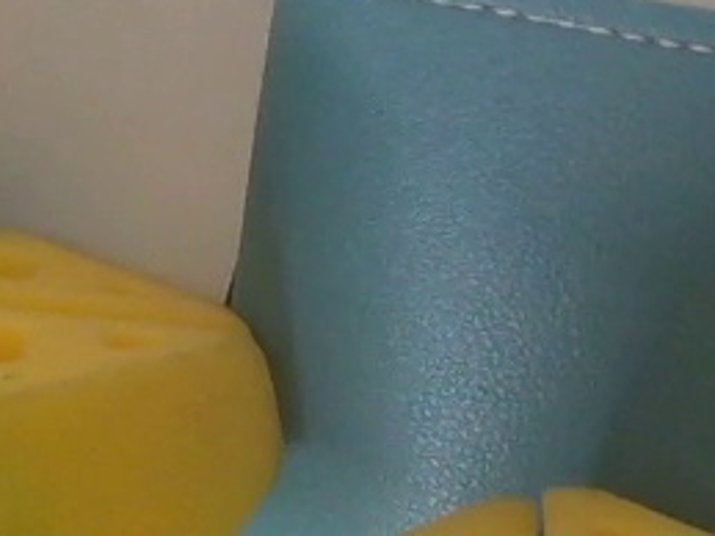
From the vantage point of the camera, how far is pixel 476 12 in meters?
0.096

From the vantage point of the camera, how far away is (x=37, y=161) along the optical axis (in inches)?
5.53

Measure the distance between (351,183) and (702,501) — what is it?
0.043 meters

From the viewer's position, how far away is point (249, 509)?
110 millimetres

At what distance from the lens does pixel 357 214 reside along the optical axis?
10.5 centimetres

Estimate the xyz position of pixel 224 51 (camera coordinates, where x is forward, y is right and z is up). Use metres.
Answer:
(0.126, -0.015, 0.025)

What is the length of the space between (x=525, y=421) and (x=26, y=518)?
42 mm

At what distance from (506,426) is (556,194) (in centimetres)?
2.2

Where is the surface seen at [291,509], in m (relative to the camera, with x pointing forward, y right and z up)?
(0.116, -0.006, -0.024)

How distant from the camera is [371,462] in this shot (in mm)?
109

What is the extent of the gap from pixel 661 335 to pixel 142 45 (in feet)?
0.234

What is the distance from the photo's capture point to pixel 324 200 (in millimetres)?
106

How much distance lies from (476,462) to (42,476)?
0.038 m

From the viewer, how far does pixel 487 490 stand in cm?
10.4

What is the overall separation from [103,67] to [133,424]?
0.054 m

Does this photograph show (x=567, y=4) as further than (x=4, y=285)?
No

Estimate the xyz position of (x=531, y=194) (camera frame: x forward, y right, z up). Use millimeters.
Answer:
(96, 15, 6)

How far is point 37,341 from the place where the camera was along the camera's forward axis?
0.099 m

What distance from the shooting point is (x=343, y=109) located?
0.341 feet
